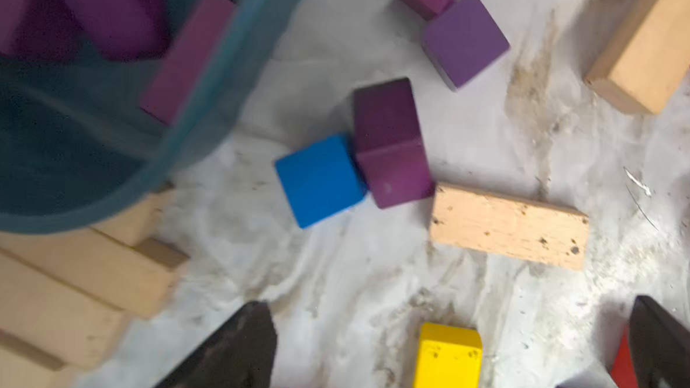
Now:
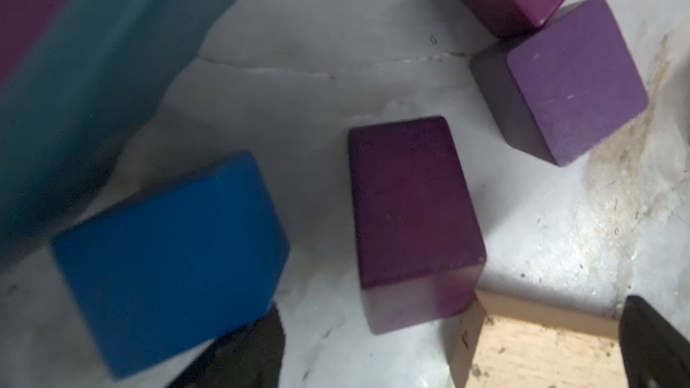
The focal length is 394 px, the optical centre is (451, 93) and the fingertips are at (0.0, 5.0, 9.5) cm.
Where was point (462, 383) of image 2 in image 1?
[429, 230]
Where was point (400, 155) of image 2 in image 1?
[379, 98]
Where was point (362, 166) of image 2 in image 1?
[360, 105]
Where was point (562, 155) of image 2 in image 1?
[457, 84]
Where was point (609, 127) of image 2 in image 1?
[484, 64]
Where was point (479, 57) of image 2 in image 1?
[421, 39]
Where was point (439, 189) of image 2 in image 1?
[399, 112]
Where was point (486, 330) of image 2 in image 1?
[438, 196]
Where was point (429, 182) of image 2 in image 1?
[394, 109]
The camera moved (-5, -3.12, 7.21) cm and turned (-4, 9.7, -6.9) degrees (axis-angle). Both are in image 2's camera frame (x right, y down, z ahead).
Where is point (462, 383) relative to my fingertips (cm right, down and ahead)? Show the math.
Same point in image 1: (429, 230)
Lens distortion: small
Without the rotation = (429, 230) rotated by (4, -9.7, 6.9) degrees = (347, 195)
Disparity in y = 195 - 383 = -188 px
Pixels from centre = 195 - 93 = 102 px
Depth = (focal length * move down - pixels from centre * move ahead) / disparity = (394 * (-3.12) - 102 * 7.21) / (-188) = (-1229.28 - 735.42) / (-188) = -1964.7 / (-188) = 10.5 cm
Right of the camera ~ 0.3 cm
Down from the camera ~ 7.2 cm
From the fingertips = (right, down, depth) - fingertips = (0.3, 7.2, 10.5) - (0.0, 5.0, 9.5) = (0.3, 2.2, 1.0) cm
Between the fingers? no
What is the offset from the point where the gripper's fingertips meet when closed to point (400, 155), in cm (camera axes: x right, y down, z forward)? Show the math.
Same point in image 1: (379, 98)
Lens distortion: small
Without the rotation = (379, 98) rotated by (4, -9.7, 6.9) degrees = (309, 57)
Disparity in y = 57 - 155 = -98 px
Pixels from centre = 57 - 93 = -36 px
Depth = (focal length * move down - pixels from centre * move ahead) / disparity = (394 * (-3.12) - (-36) * 7.21) / (-98) = (-1229.28 - (-259.56)) / (-98) = -969.72 / (-98) = 9.9 cm
Right of the camera = (x - centre x) * depth / focal length = (400 - 451) * 9.9 / 394 = -1.3 cm
Down from the camera = (y - centre y) * depth / focal length = (155 - 93) * 9.9 / 394 = 1.6 cm
From the fingertips = (right, down, depth) - fingertips = (-1.3, 1.6, 9.9) - (0.0, 5.0, 9.5) = (-1.3, -3.4, 0.4) cm
Between the fingers? no
